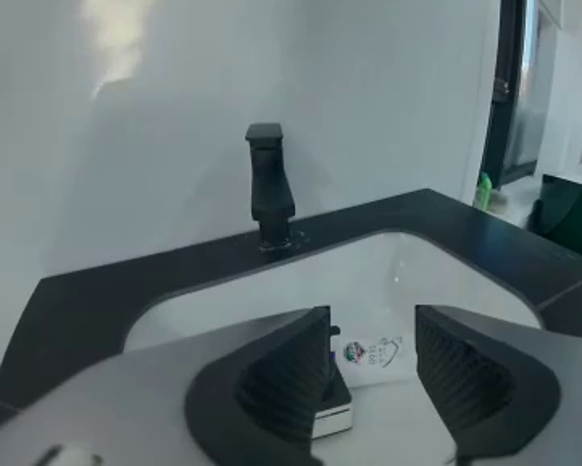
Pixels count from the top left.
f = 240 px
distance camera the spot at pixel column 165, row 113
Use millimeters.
It's roughly 304 mm from the lens.
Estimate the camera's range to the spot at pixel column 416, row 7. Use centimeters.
Roughly 30.9 cm from the viewpoint.
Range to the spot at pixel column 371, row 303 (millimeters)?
About 388 mm from the camera.
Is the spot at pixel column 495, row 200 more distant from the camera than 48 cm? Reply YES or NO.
YES
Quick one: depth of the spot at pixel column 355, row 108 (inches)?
Maybe 15.1 in.
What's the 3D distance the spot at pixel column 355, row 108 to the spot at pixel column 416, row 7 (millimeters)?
The distance is about 263 mm.
